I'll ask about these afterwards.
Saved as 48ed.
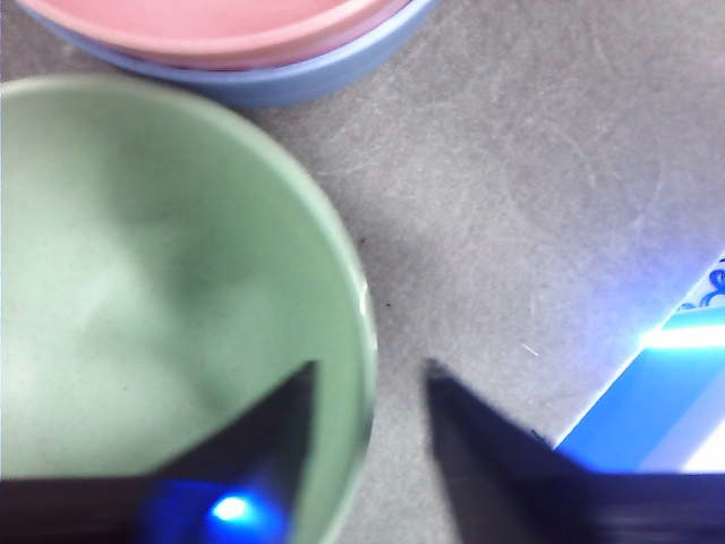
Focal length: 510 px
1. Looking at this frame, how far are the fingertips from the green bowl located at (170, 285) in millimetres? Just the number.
103
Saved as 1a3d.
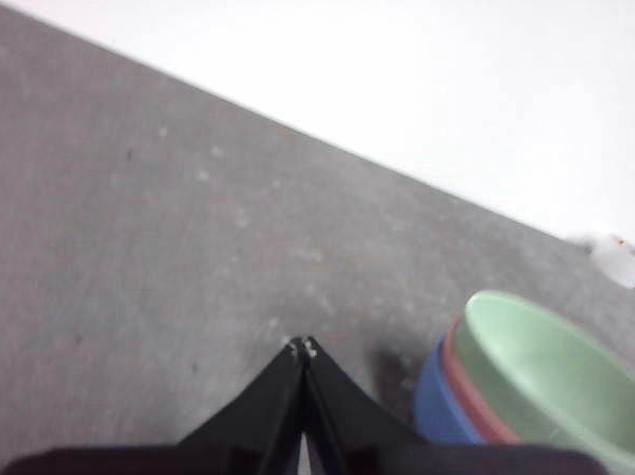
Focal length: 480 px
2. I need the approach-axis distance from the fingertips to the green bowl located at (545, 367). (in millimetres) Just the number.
222
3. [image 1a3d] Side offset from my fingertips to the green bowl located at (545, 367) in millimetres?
right by 196
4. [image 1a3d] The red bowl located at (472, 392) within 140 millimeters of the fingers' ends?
No.
